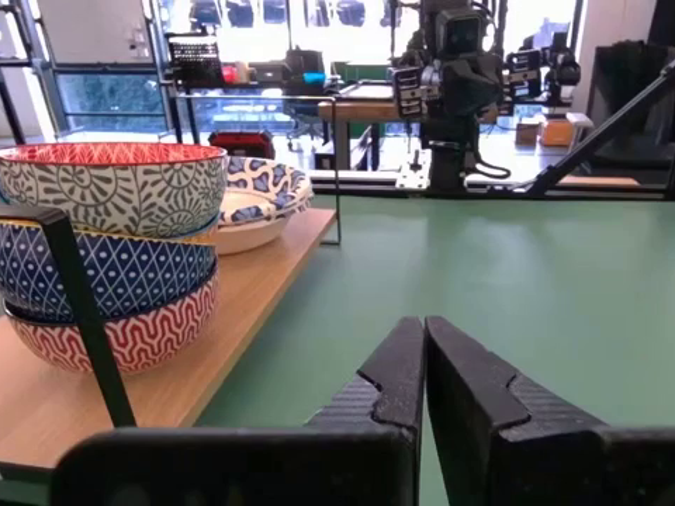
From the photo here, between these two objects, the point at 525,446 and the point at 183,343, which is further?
the point at 183,343

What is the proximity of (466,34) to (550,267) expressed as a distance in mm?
304

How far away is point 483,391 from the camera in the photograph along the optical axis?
6.6cm

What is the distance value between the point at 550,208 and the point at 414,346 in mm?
706

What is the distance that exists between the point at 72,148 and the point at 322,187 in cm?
50.6

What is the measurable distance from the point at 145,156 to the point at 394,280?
276mm

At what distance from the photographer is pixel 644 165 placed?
246.2cm

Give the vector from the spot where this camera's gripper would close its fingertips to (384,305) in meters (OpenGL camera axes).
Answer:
(0.027, -0.032, -0.337)

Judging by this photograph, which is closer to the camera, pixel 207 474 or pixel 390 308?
pixel 207 474

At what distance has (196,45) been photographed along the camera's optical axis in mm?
4370

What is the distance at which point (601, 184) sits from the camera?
2.479 ft

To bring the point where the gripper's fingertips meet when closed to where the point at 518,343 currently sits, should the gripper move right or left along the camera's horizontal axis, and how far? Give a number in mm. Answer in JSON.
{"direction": "right", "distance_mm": 135}

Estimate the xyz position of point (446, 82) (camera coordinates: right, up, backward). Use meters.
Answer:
(0.132, 0.205, -0.537)

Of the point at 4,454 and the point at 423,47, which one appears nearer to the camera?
the point at 4,454

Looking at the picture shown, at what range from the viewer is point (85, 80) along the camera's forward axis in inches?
180.16

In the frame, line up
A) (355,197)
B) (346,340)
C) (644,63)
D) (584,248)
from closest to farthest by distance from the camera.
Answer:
(346,340)
(584,248)
(355,197)
(644,63)

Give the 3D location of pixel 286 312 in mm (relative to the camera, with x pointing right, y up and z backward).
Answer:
(-48, -57, -443)

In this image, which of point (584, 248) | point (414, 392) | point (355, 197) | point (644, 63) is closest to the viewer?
point (414, 392)

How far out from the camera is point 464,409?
69 mm

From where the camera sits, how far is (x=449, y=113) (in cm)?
55.3

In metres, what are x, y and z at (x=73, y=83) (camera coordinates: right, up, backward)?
(-2.503, 1.619, -4.583)

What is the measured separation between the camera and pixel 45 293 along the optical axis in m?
0.253

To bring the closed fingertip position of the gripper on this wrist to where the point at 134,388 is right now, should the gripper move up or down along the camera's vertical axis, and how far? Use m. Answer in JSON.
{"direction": "down", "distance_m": 0.062}

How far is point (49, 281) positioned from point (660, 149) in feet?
10.455

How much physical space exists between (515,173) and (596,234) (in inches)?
8.90

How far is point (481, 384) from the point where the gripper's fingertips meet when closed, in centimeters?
4.0

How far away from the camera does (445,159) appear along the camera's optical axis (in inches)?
28.69
